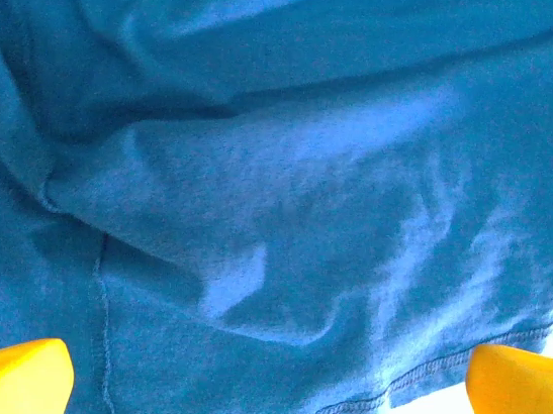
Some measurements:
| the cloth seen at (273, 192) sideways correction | right 0.2 cm |
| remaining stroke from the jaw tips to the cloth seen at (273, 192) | 9.3 cm |
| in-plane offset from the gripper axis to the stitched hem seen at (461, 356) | right 10.4 cm; down 8.9 cm |
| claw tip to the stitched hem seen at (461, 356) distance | 16.4 cm |
